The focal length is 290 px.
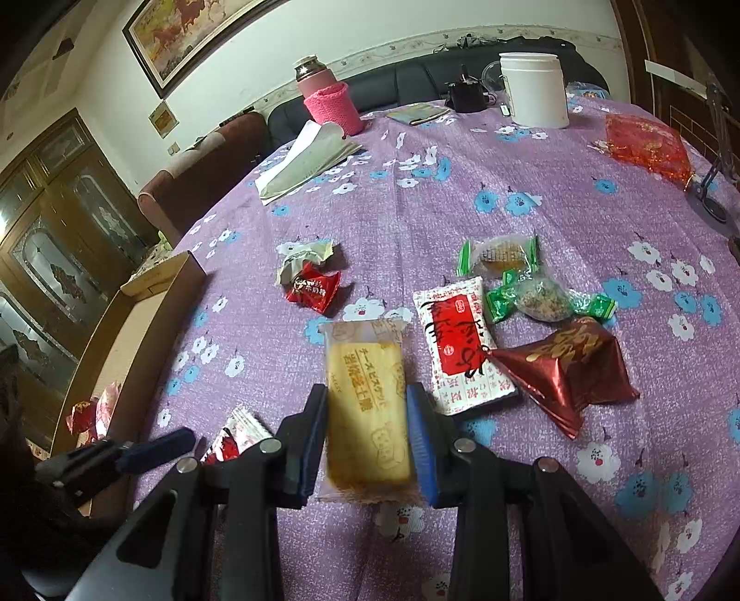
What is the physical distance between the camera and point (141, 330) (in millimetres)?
285

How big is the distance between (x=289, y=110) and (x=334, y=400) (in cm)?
173.4

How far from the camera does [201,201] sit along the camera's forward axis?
3.974ft

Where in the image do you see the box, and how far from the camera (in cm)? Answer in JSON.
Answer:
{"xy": [153, 324], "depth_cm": 21.6}

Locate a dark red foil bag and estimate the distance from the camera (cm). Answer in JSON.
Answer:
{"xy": [569, 370], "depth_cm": 7.9}

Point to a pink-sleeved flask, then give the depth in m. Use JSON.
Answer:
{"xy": [329, 100], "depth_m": 0.385}

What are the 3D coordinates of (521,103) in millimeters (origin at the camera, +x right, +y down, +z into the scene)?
(198, -272, 240)

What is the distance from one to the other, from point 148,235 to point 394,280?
3518 mm

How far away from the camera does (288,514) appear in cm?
11.1

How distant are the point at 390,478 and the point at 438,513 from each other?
0.086ft

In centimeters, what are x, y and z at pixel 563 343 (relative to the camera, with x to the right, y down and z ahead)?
(7.3, 0.9, 8.7)

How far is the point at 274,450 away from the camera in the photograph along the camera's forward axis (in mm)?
75

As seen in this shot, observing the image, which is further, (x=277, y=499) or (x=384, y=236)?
(x=384, y=236)

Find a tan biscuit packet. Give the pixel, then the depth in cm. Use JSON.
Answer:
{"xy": [368, 412], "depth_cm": 11.4}

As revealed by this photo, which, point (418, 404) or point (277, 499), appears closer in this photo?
point (277, 499)

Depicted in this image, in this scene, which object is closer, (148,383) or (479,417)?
(479,417)

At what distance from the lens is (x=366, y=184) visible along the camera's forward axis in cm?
27.6

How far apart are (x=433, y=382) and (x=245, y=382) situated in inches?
4.90

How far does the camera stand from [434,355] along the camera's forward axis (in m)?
0.122

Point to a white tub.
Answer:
(534, 90)

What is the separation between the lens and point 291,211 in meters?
0.306

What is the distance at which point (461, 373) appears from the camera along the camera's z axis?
0.112 m
